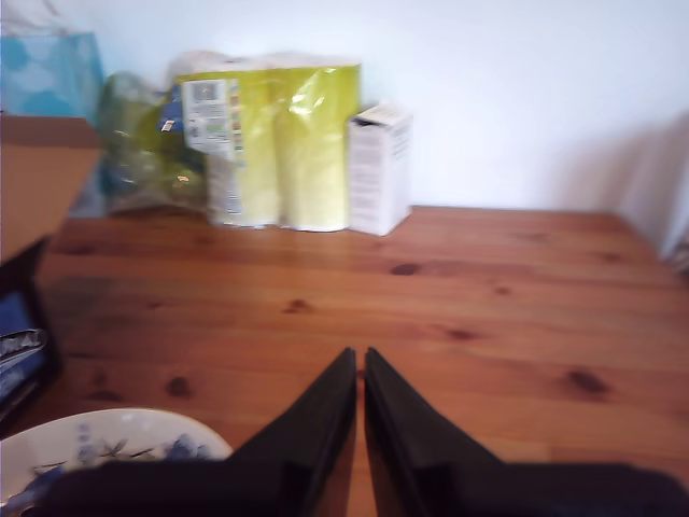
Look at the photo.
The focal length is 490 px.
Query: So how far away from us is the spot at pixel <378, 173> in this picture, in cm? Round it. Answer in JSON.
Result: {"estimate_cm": 62}
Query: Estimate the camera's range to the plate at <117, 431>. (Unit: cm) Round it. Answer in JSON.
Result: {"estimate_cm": 31}
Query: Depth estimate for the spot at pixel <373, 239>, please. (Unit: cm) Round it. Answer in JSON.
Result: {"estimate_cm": 65}
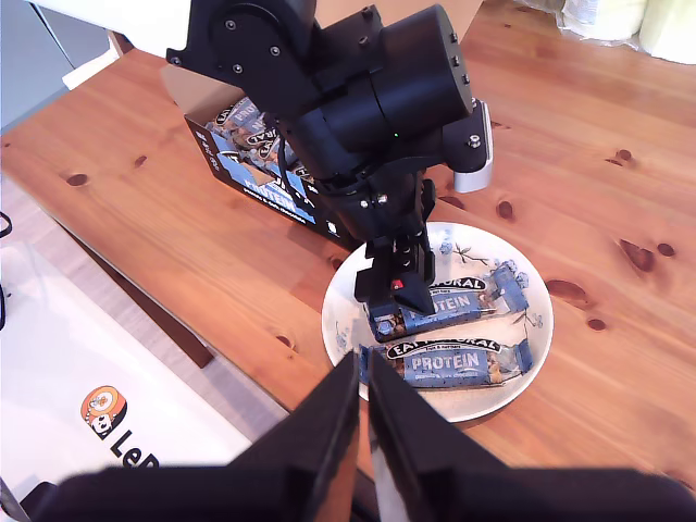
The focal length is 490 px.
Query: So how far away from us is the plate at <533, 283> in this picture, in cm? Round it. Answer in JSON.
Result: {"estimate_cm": 43}
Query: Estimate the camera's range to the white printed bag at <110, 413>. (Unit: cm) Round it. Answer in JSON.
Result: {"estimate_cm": 43}
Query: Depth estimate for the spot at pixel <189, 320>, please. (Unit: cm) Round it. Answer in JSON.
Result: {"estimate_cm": 50}
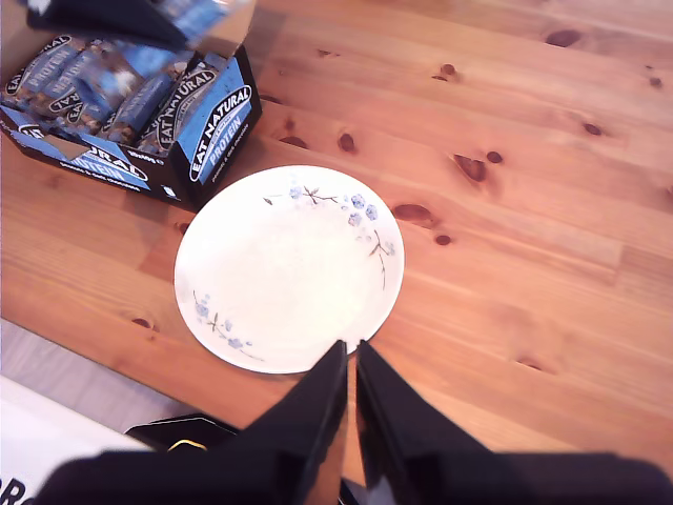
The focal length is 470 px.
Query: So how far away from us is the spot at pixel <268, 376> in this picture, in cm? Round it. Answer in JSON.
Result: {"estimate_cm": 39}
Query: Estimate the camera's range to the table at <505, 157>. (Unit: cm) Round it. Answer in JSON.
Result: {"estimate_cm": 48}
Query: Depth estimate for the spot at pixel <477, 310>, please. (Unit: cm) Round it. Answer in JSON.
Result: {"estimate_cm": 41}
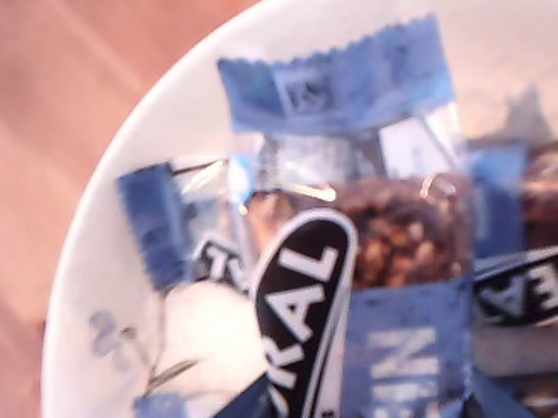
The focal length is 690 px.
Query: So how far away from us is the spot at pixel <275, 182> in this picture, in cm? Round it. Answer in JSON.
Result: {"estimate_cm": 11}
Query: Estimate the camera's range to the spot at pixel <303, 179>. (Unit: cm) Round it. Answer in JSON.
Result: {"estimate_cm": 11}
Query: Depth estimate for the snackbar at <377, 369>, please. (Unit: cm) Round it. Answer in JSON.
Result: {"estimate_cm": 10}
